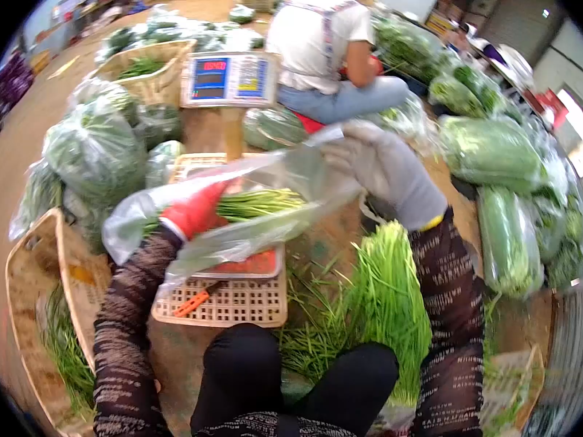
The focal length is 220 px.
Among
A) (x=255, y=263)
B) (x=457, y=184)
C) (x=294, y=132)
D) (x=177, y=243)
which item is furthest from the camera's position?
(x=457, y=184)

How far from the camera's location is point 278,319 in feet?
1.820

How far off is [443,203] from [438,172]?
0.985m

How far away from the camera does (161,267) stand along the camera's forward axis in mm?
279

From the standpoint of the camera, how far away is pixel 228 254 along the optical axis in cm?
35.7

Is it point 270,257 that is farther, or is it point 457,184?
point 457,184

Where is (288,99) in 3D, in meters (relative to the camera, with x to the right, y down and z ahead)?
(-0.013, -0.460, 0.775)

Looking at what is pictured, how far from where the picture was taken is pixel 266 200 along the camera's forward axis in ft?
1.724

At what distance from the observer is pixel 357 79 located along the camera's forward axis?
2.203 feet

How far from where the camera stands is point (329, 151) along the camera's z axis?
29.3cm

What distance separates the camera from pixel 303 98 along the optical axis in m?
0.764

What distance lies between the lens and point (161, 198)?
28.9 centimetres

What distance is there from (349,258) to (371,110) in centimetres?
67.9

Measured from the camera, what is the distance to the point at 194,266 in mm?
385

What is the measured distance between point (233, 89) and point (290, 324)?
72.7 cm

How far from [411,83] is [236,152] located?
180.5 cm

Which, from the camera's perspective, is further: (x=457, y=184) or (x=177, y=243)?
(x=457, y=184)

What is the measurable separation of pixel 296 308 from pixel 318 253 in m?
0.227

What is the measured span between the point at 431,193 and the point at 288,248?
0.646 metres

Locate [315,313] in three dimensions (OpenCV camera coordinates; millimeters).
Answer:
(80, 329, 727)

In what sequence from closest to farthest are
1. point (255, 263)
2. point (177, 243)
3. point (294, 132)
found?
1. point (177, 243)
2. point (255, 263)
3. point (294, 132)

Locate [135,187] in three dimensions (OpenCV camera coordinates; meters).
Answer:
(-0.496, -0.100, 0.578)

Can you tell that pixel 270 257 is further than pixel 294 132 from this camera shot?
No
